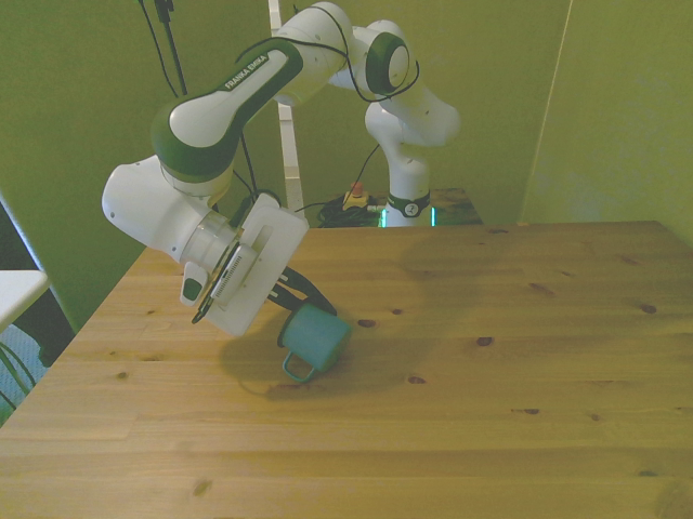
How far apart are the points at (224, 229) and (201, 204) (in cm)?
5.3
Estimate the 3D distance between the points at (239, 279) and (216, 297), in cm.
4.3
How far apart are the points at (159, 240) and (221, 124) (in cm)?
17.1
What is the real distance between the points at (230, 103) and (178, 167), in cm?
10.3
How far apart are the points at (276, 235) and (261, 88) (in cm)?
19.3
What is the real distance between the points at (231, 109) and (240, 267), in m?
0.21
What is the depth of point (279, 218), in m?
0.56
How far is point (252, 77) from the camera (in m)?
0.55
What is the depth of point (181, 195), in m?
0.56
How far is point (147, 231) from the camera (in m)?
0.54
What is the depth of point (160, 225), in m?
0.54
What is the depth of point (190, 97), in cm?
50.2
